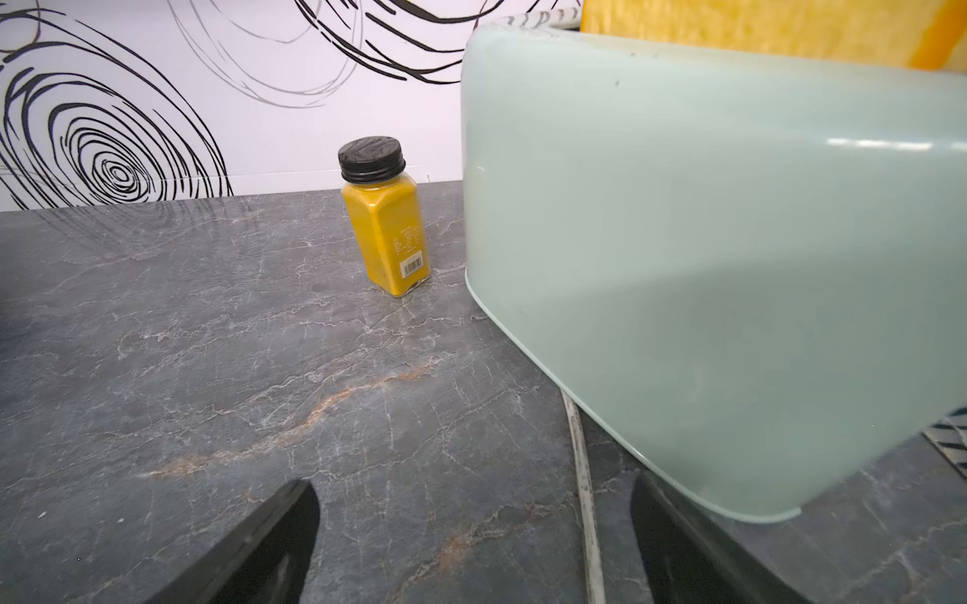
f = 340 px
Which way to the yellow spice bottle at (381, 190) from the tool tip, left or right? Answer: left
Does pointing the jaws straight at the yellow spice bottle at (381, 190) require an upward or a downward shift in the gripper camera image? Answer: up
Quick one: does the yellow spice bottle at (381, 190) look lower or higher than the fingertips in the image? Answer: higher
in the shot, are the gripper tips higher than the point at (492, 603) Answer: yes
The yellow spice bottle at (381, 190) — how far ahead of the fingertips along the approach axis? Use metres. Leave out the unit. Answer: 0.172
